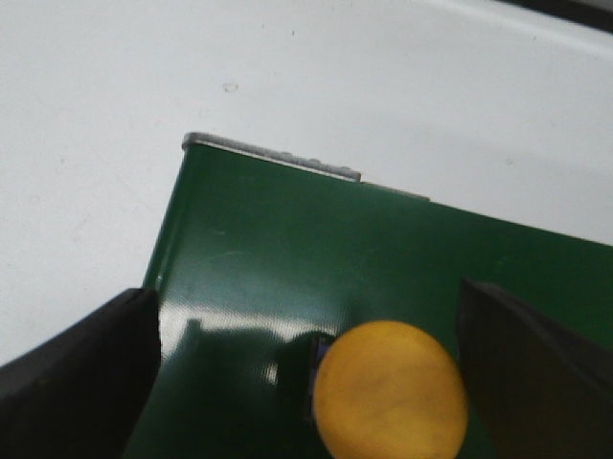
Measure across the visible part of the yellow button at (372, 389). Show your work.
Physical size ≈ 3.4 cm
Opposite edges: (312, 389), (465, 389)
Size in the image = 465 − 312 = 153 px
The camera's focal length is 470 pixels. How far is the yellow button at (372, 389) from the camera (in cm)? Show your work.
Depth = focal length × physical size / size in the image = 470 × 3.4 / 153 = 10.4 cm
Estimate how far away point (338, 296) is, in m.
0.193
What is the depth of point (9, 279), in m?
0.246
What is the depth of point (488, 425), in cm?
9.8
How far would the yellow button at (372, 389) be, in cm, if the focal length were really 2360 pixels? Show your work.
Depth = focal length × physical size / size in the image = 2360 × 3.4 / 153 = 52.4 cm
